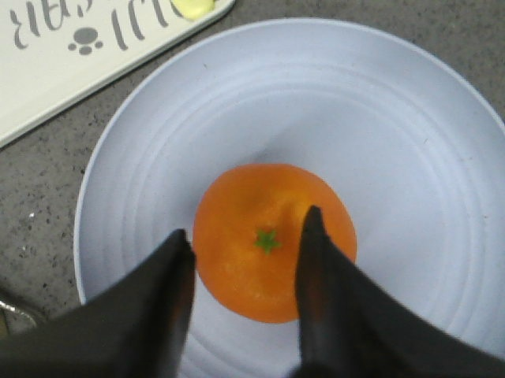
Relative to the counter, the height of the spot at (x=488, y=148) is two centimetres.
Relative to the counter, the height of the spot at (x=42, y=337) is fifteen centimetres.
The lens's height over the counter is twenty-two centimetres.
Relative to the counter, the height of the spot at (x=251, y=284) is six centimetres.
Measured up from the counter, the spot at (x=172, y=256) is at twelve centimetres.
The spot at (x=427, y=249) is zero centimetres above the counter.
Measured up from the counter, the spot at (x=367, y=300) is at thirteen centimetres.
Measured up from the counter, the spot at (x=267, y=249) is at six centimetres.
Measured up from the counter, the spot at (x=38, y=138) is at zero centimetres.
